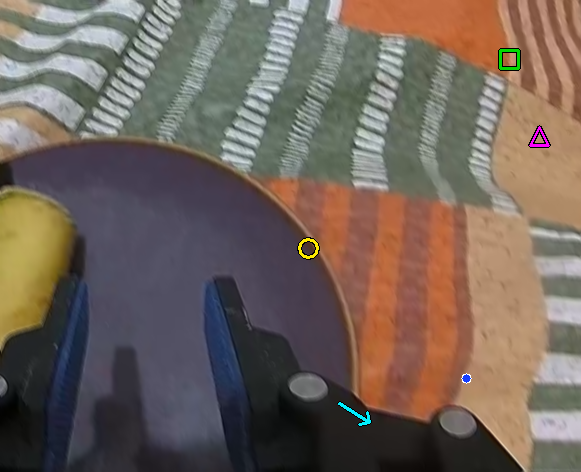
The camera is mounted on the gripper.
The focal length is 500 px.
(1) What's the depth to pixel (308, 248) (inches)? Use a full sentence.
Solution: The camera sees pixel (308, 248) at a depth of 6.8in.
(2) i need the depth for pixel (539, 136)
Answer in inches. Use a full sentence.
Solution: The distance from the camera to pixel (539, 136) is 11.3in.
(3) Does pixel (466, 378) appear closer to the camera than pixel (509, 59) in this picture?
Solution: yep
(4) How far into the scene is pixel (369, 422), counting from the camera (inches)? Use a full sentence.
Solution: From where the picture was taken, pixel (369, 422) is about 2.9in away.
